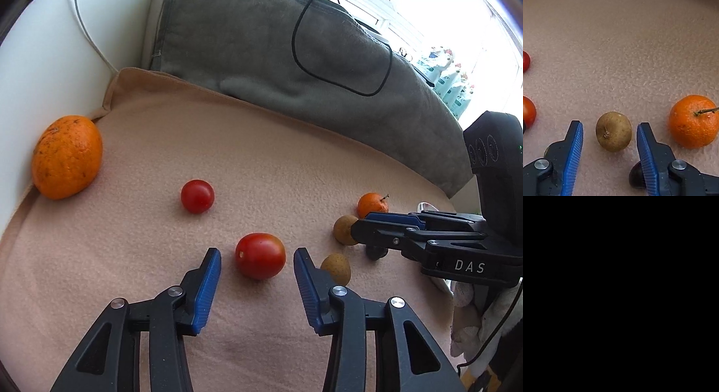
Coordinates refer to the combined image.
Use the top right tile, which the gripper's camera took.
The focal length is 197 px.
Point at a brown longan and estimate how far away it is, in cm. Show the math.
Position in the image: (613, 131)
Edge pixels: (607, 112), (621, 150)
Size in pixels = sqrt((621 - 607)**2 + (150 - 112)**2) = 40 px
Real size ~ 2.8 cm
Depth = focal length * real size / size in pixels = 197 * 2.8 / 40 = 13.8 cm
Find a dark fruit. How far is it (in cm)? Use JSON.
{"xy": [636, 177], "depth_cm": 11.5}
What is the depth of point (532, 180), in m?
0.065
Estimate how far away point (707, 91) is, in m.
0.145
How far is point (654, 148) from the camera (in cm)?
9.3
